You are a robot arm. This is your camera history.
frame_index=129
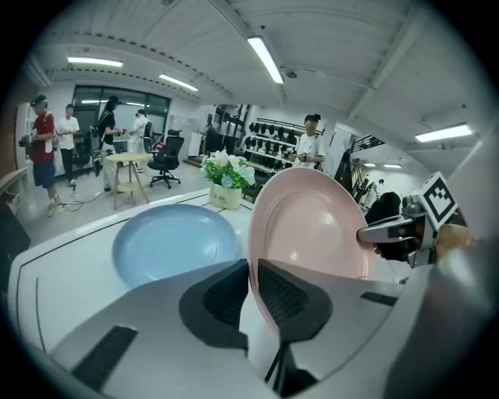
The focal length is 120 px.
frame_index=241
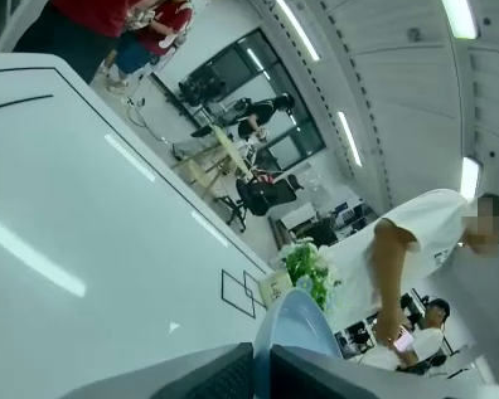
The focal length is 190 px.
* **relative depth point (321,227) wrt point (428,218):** 2534 mm
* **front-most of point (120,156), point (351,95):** Point (120,156)
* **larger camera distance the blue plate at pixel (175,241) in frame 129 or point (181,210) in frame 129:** Point (181,210) in frame 129
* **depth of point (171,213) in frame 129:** 284 mm
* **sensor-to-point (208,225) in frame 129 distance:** 302 mm
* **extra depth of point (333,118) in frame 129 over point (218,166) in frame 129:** 2109 mm
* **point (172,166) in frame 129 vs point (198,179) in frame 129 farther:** Point (198,179) in frame 129
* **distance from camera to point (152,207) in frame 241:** 283 mm
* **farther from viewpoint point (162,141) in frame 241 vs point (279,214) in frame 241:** Point (279,214) in frame 241
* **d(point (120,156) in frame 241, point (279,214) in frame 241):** 5397 mm
